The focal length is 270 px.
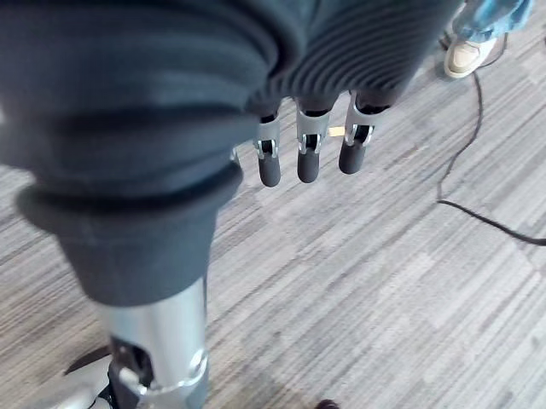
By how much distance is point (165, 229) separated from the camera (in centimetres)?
6.8

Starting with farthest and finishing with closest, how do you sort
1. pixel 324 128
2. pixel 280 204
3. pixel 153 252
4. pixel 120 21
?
1. pixel 280 204
2. pixel 324 128
3. pixel 153 252
4. pixel 120 21

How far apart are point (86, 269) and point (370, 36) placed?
9.7 cm

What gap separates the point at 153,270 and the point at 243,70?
0.057 meters

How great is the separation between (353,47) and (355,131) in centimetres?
7.6

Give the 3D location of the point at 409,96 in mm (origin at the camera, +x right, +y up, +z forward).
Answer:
(413, 336, 750)

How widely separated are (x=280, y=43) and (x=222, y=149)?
27mm

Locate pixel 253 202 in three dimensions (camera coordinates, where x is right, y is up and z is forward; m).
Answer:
(-0.015, 0.036, 0.638)

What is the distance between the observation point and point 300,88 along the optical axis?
0.082 metres

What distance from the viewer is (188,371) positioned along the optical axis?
119 millimetres

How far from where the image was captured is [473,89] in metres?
0.783

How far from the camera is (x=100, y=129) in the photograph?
52mm

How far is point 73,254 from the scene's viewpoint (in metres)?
0.071

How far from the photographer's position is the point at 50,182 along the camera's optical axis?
6.1 centimetres

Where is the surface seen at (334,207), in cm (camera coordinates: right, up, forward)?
(18.6, 2.5, 66.9)

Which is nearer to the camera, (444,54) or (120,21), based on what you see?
(120,21)

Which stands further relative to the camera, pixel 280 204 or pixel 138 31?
pixel 280 204

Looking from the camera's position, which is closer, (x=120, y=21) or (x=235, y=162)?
(x=120, y=21)

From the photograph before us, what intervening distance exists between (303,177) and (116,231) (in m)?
0.148

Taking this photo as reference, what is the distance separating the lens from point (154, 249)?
7.1 centimetres

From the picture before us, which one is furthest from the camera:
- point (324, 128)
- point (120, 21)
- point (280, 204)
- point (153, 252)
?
point (280, 204)

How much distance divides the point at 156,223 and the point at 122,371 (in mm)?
87

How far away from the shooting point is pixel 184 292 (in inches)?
3.58
